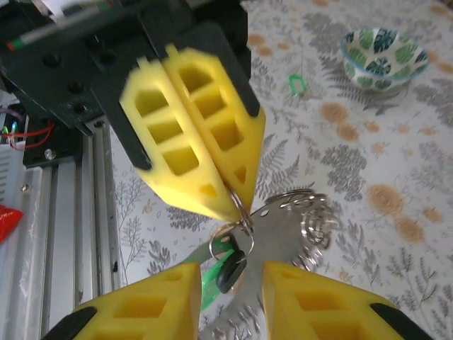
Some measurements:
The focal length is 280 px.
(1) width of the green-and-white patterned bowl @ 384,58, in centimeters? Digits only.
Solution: 12.0
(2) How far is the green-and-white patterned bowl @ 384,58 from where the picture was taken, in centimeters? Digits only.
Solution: 44.6
